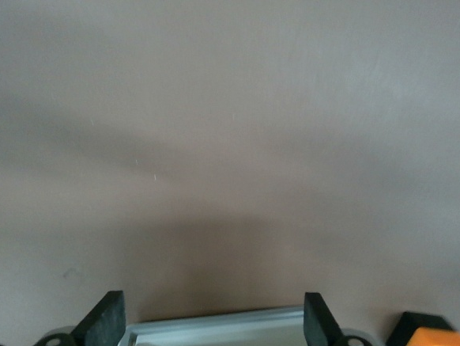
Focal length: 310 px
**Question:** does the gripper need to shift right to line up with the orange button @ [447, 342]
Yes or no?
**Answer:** yes

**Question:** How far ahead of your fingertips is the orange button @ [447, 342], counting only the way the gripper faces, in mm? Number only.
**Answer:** 243

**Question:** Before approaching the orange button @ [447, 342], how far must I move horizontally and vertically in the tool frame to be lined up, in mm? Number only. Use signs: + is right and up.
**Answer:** (307, -166)

